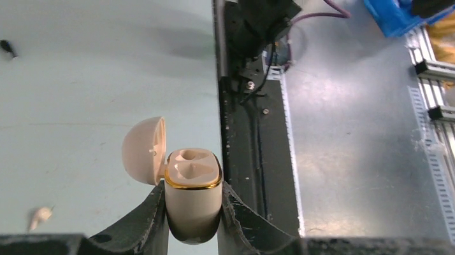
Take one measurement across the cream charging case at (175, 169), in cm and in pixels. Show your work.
True size ≈ 5.0 cm
Endpoints: (140, 122), (217, 226)
Apparent size = √((217 - 140)² + (226 - 122)²) = 129 px
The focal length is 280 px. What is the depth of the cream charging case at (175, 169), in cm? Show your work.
Depth = focal length × true size / apparent size = 280 × 5.0 / 129 = 10.9 cm
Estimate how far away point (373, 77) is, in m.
0.604
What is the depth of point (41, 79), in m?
0.399
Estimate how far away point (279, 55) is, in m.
0.537
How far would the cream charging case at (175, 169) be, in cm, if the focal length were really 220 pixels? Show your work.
Depth = focal length × true size / apparent size = 220 × 5.0 / 129 = 8.5 cm
